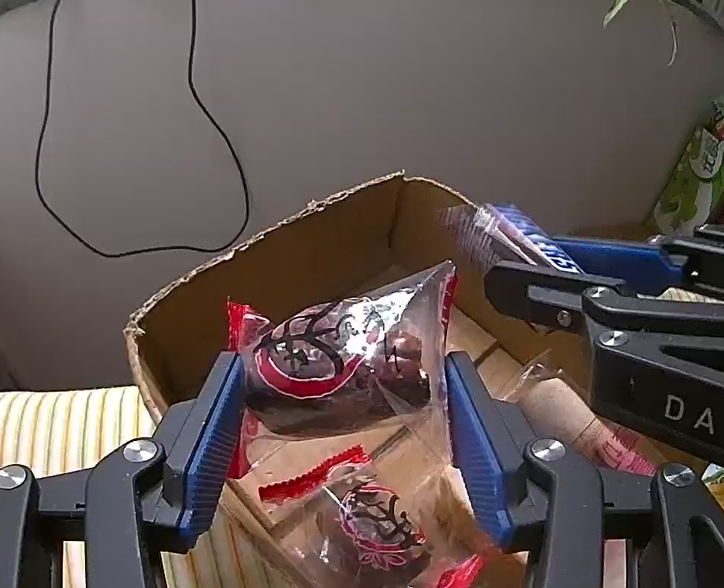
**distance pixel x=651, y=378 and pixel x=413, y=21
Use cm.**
43.4

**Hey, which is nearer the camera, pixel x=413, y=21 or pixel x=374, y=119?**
pixel x=413, y=21

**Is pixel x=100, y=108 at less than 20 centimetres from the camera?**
no

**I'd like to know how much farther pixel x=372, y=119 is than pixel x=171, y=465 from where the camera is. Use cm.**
40.2

